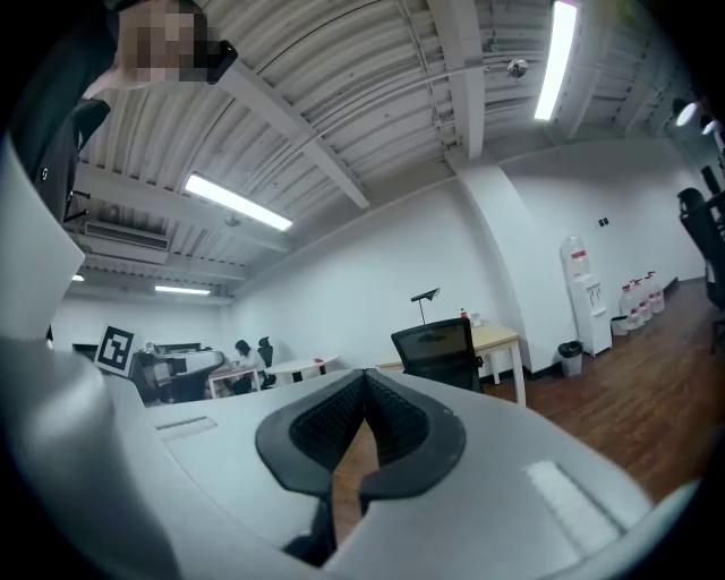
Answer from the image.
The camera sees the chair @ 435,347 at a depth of 1.0 metres.
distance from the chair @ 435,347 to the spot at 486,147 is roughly 2.9 metres
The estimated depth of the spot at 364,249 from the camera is 2.6 metres.
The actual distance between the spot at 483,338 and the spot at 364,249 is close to 2.0 metres.
